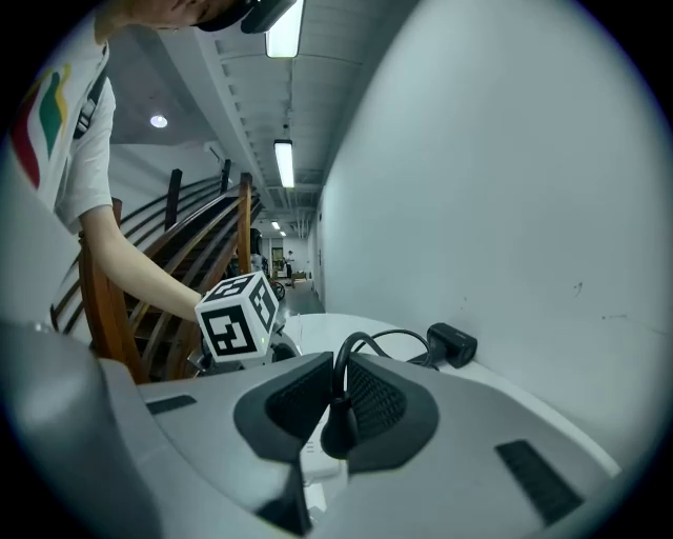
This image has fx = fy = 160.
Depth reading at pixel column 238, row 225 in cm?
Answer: Approximately 207.0 cm.
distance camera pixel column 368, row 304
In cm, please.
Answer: Approximately 94.3 cm.
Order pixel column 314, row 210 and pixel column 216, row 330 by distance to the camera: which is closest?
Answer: Pixel column 216, row 330.
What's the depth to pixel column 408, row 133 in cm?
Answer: Approximately 47.5 cm.
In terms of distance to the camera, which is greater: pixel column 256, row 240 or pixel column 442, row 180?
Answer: Pixel column 256, row 240.
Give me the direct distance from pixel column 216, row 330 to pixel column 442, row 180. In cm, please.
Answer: Approximately 58.6 cm.
